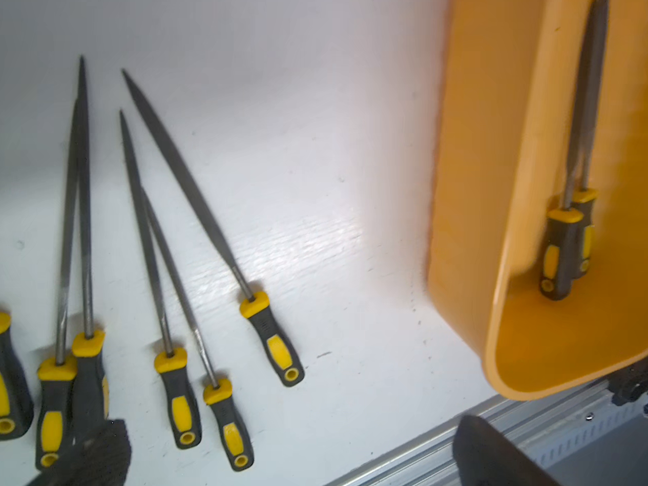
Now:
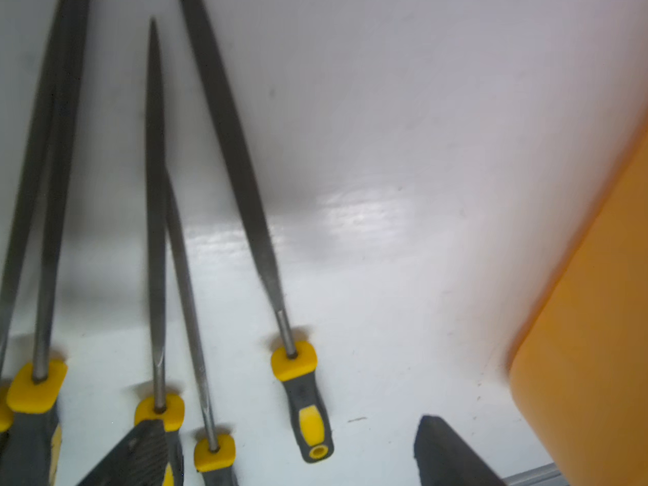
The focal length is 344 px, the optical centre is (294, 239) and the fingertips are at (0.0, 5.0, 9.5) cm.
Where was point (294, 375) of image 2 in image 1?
[254, 311]
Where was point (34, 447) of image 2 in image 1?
[92, 386]
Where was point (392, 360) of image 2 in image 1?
[333, 299]
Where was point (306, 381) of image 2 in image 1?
[266, 317]
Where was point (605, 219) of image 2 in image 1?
[440, 163]
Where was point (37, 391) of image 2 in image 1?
[89, 343]
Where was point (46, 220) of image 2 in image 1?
[81, 232]
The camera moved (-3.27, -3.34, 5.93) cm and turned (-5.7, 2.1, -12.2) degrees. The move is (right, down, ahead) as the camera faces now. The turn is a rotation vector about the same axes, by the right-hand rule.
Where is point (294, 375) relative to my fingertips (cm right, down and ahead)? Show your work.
In image 1: (254, 311)
Lens distortion: small
Without the rotation = (254, 311) rotated by (5.7, -2.1, 12.2) degrees = (231, 265)
Parallax in y = 265 - 375 = -110 px
Pixels from centre = 265 - 239 = 26 px
Depth = (focal length * move down - pixels from centre * move ahead) / parallax = (344 * (-3.34) - 26 * 5.93) / (-110) = (-1148.96 - 154.18) / (-110) = -1303.14 / (-110) = 11.8 cm
Right of the camera ≈ 0.0 cm
Down from the camera ≈ 4.4 cm
Offset = (right, down, depth) - fingertips = (0.0, 4.4, 11.8) - (0.0, 5.0, 9.5) = (0.0, -0.6, 2.3) cm
Between the fingers? no
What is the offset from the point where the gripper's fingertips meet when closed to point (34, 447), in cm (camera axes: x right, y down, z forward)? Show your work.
In image 1: (92, 386)
Lens distortion: small
Without the rotation = (92, 386) rotated by (5.7, -2.1, 12.2) degrees = (58, 304)
Parallax in y = 304 - 447 = -143 px
Pixels from centre = 304 - 239 = 65 px
Depth = (focal length * move down - pixels from centre * move ahead) / parallax = (344 * (-3.34) - 65 * 5.93) / (-143) = (-1148.96 - 385.45) / (-143) = -1534.41 / (-143) = 10.7 cm
Right of the camera ≈ -8.1 cm
Down from the camera ≈ 6.1 cm
Offset = (right, down, depth) - fingertips = (-8.1, 6.1, 10.7) - (0.0, 5.0, 9.5) = (-8.1, 1.1, 1.2) cm
Between the fingers? no
